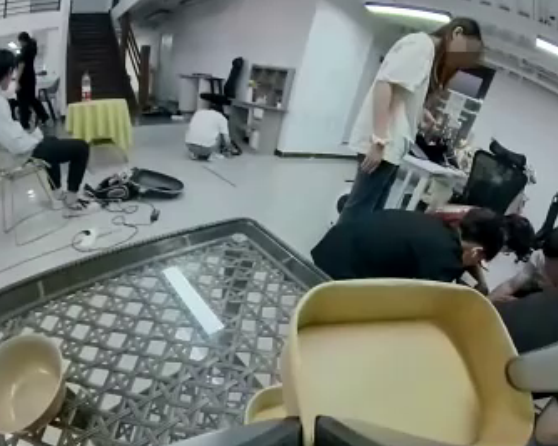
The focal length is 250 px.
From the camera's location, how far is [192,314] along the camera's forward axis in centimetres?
34.8

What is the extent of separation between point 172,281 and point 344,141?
4.681 metres

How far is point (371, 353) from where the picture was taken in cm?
12.8

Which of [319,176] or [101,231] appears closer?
[101,231]

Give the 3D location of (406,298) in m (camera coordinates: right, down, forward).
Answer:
(0.079, 0.044, 0.138)

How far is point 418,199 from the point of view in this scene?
67.61 inches

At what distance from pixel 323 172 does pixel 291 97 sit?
1150mm

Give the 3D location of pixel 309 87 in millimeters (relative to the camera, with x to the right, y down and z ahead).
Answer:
(411, -1988, 3646)

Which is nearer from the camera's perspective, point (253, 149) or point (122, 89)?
point (253, 149)

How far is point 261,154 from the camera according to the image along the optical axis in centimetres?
382.9

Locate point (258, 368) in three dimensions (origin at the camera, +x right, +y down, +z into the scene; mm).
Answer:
(-30, 183, 284)

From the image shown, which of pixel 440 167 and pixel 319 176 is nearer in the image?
pixel 440 167

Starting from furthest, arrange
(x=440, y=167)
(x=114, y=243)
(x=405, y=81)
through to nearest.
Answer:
(x=440, y=167), (x=114, y=243), (x=405, y=81)

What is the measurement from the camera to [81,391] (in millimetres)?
212

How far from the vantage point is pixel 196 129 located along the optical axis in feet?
9.614

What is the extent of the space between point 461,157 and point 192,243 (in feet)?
10.454

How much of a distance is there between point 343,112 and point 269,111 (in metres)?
1.368

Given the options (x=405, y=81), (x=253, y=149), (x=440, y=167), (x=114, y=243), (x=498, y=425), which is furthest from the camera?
(x=253, y=149)

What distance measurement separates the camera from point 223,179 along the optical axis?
2.655 meters

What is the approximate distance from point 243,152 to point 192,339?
3617 mm

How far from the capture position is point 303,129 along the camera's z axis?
392.3 centimetres

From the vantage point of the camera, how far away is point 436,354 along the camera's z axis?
0.128 metres

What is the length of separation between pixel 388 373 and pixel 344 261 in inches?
29.85
